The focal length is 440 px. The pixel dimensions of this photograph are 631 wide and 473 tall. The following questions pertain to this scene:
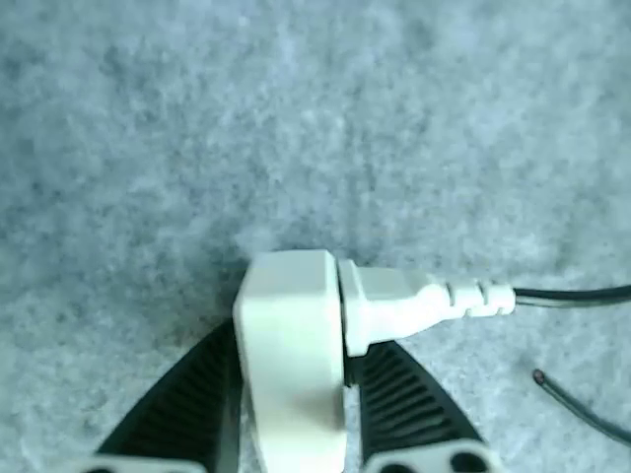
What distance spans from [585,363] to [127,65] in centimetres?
15.1

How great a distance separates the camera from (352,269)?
0.099 metres

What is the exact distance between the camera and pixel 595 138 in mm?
115

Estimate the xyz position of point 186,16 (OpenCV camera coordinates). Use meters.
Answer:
(-0.029, -0.045, 0.091)

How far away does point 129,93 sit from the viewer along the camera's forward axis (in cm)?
9.4

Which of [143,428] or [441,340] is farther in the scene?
[441,340]

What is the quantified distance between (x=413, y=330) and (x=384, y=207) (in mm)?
33

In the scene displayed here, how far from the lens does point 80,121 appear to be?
94mm

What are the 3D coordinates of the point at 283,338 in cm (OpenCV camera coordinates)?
(-0.9, 2.0, 8.6)

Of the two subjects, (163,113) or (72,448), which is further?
(72,448)

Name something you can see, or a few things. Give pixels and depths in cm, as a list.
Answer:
- white outlet block (290, 394): 9.1 cm
- grey counter (149, 117): 9.6 cm

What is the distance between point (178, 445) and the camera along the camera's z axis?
0.078 meters

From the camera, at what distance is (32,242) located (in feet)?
0.331

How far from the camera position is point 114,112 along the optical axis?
0.311 ft

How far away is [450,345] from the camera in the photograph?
12.9 cm

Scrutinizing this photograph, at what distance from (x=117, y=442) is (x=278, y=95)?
7.5 centimetres

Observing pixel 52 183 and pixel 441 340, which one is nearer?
pixel 52 183

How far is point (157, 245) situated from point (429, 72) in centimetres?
7.5
